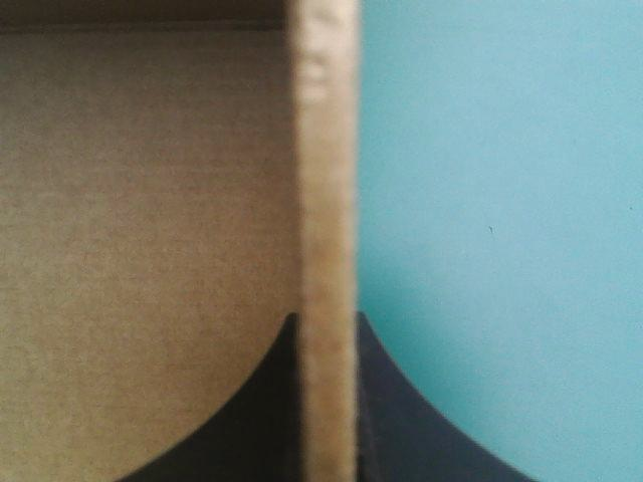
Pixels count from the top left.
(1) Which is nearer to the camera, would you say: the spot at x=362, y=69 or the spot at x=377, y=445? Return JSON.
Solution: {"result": "spot at x=377, y=445"}
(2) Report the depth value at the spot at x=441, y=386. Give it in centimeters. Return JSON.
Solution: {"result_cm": 33.8}
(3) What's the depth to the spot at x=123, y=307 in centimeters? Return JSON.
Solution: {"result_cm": 16.4}
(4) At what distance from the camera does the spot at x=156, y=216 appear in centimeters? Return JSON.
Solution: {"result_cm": 15.9}
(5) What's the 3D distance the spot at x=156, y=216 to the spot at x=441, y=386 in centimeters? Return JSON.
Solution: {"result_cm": 25.2}
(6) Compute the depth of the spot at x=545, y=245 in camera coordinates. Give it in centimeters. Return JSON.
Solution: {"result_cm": 34.6}
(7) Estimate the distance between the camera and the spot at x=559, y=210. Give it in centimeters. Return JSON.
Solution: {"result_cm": 35.0}
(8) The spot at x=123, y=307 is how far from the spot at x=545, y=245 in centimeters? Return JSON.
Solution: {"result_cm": 28.5}
